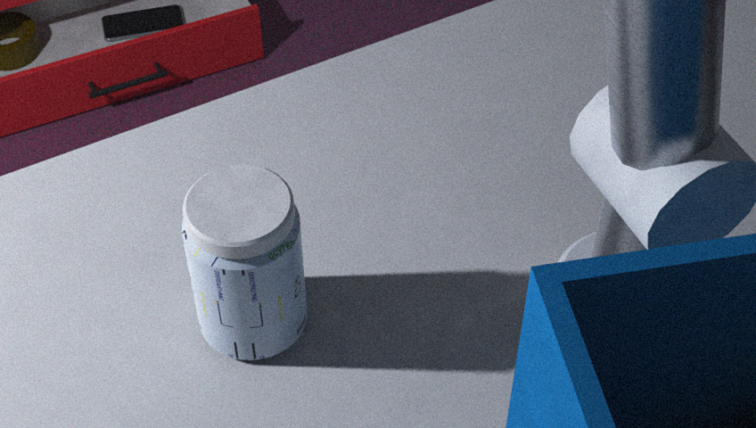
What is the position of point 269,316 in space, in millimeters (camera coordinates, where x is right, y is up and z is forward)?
(-68, -64, 726)

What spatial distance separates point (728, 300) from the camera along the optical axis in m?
0.56

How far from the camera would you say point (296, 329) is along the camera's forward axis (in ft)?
2.49

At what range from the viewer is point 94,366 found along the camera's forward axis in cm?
75.9

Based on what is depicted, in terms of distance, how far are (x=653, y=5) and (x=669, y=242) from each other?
6.62 inches

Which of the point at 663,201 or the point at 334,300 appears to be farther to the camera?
the point at 334,300

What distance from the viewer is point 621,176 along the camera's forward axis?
65.3 centimetres

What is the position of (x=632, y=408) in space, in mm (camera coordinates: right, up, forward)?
(136, -104, 622)

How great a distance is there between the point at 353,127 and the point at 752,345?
0.40 meters

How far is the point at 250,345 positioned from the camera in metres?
0.74

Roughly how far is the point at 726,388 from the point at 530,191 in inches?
10.73

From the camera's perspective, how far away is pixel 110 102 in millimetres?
2026

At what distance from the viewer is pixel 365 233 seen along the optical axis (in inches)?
32.88

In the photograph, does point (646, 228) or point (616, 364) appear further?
point (646, 228)

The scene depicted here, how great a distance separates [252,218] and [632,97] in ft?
0.76

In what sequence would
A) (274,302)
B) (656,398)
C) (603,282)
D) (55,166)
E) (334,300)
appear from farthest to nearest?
1. (55,166)
2. (334,300)
3. (274,302)
4. (656,398)
5. (603,282)

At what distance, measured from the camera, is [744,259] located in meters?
0.54
